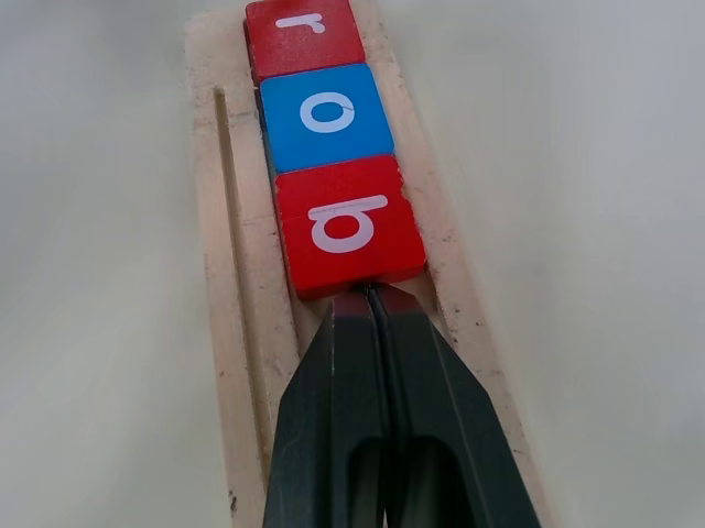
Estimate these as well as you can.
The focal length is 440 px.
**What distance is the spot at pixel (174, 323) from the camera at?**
approximately 10.4 cm

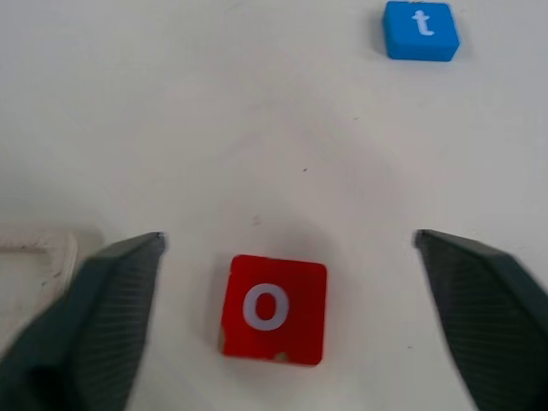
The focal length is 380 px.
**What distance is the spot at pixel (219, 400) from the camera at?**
approximately 10.4 cm

